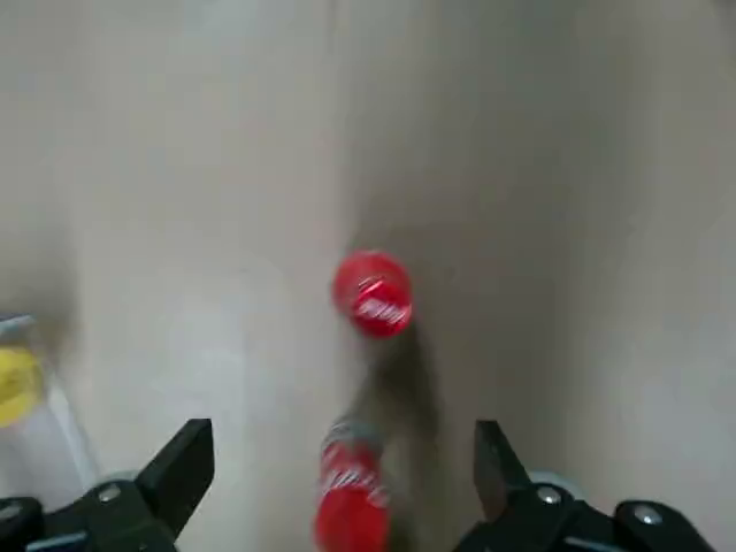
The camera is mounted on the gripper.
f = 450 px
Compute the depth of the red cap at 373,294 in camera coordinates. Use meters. 0.213m
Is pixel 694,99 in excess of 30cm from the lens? Yes
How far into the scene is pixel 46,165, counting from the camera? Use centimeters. 37.4cm
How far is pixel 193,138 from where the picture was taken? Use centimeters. 37.8cm
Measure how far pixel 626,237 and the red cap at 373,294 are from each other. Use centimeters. 30.7cm
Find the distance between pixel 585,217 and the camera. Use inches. 15.8in
